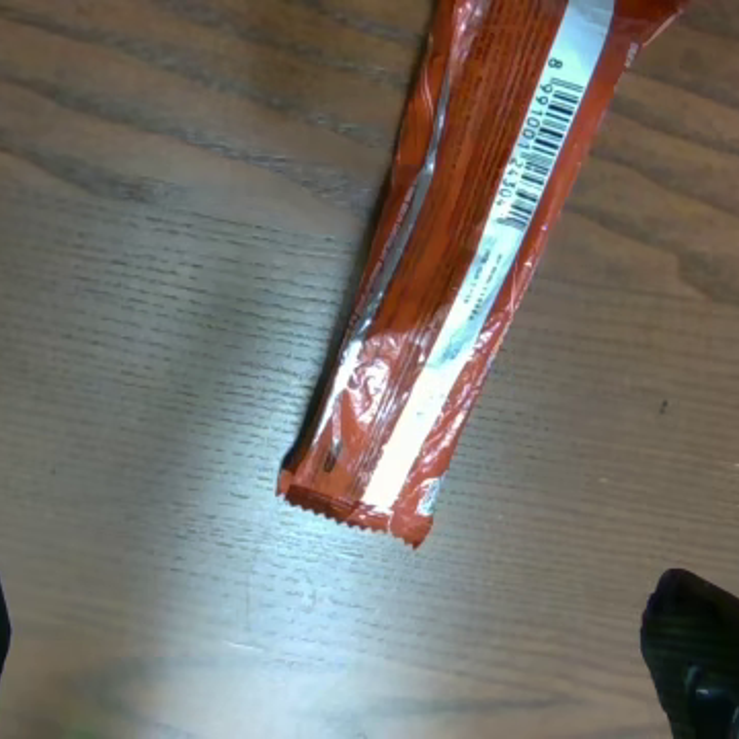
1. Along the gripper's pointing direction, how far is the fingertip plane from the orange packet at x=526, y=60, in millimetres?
About 76mm.
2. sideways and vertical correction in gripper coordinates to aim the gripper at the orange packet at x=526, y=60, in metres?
Right by 0.042m, up by 0.070m.
